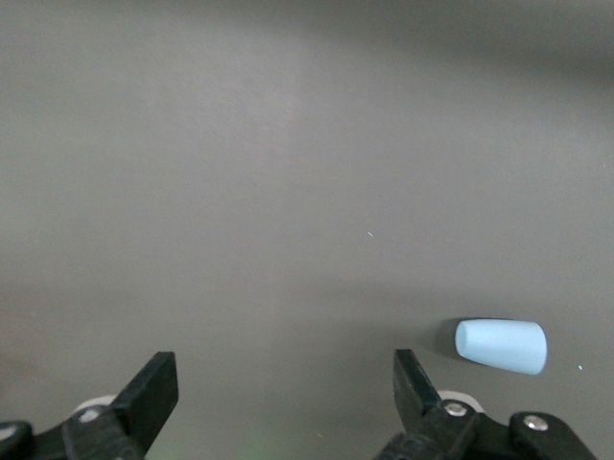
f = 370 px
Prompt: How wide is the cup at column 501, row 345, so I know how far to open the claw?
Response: 0.072 m.

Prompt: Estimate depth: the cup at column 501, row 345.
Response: 0.526 m.

